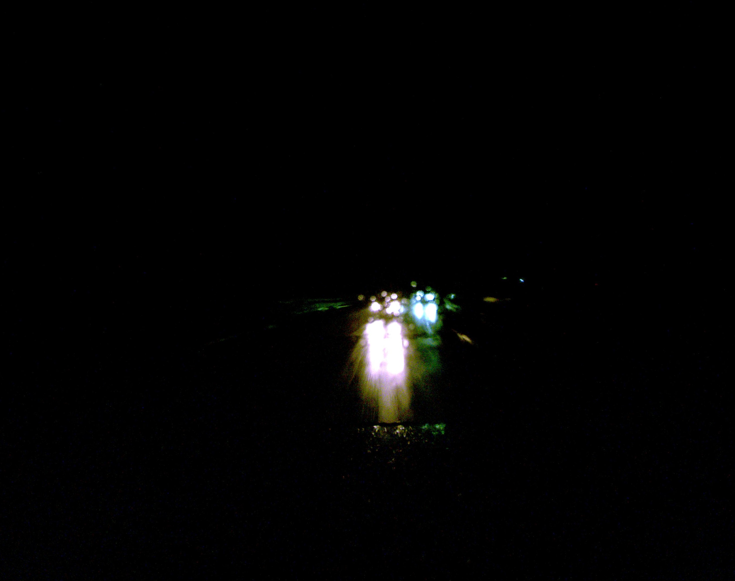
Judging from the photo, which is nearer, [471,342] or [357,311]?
[471,342]

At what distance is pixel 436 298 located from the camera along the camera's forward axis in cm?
3454

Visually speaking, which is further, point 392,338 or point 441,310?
point 441,310

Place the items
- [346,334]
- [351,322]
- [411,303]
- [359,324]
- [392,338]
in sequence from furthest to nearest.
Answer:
[411,303]
[351,322]
[359,324]
[346,334]
[392,338]

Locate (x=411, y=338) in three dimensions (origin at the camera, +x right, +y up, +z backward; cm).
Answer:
(154, -164, -934)

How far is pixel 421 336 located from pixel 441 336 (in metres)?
0.73

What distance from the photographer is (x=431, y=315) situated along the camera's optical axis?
1684 centimetres

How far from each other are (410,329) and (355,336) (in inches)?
112

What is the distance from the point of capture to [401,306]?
659 inches

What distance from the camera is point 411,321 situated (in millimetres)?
13853

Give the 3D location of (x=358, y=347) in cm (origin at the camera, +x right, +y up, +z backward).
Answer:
(-30, -163, -775)

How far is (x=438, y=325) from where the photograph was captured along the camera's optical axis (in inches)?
470

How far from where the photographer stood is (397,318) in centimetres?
1636

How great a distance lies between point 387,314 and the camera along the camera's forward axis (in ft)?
57.4

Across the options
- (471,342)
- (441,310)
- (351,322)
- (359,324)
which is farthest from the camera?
(441,310)

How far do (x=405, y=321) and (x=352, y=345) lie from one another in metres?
6.60

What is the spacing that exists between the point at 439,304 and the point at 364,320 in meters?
13.4

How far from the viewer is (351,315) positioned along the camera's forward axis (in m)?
18.7

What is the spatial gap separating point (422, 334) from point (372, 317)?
596 cm

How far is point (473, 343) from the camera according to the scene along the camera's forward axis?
790cm

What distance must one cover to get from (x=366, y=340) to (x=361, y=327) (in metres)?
3.30

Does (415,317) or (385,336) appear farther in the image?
(415,317)

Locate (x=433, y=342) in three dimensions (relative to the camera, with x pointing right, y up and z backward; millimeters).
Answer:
(2125, -1623, -8508)
